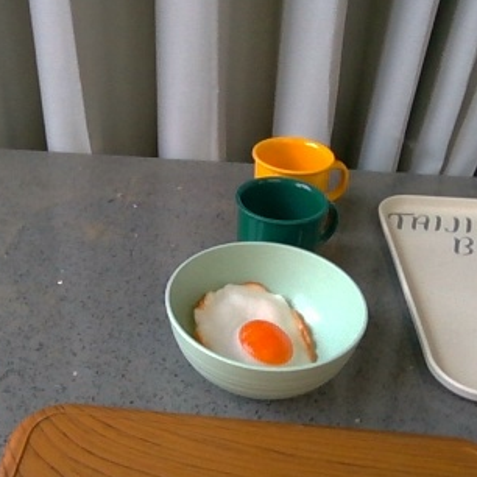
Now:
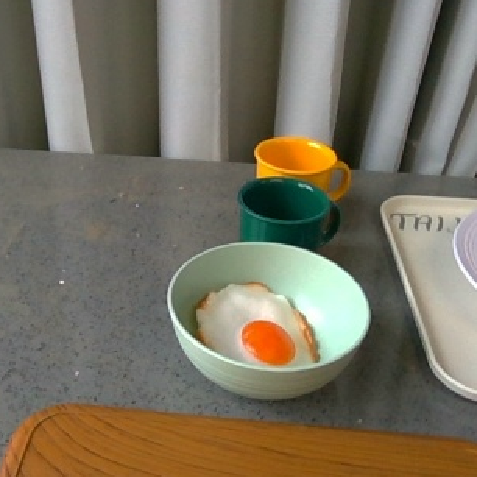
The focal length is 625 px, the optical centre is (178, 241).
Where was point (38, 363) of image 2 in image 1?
[36, 364]
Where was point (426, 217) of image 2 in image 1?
[424, 217]
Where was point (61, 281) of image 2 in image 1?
[59, 281]
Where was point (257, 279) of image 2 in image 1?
[255, 279]
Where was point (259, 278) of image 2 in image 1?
[257, 278]
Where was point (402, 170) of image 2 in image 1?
[400, 170]
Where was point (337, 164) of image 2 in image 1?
[335, 164]
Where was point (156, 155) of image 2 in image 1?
[154, 155]
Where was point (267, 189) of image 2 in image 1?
[265, 189]
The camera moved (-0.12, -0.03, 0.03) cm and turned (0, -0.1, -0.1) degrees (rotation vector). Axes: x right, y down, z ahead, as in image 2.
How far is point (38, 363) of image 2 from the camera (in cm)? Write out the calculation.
Match in image 1: (36, 364)
Lens distortion: small
With the camera's turn undone = (36, 364) rotated by (0, 0.1, 0.1) degrees = (37, 364)
Parallax in x = 37 - 38 = -1 px, too small to triangulate
Depth: about 43.0 cm
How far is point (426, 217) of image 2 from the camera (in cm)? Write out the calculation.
Match in image 1: (424, 217)
Lens distortion: small
With the camera's turn undone = (424, 217) rotated by (0, 0.1, 0.1) degrees = (425, 217)
Parallax in x = 425 - 426 = -1 px, too small to triangulate
Depth: about 61.4 cm
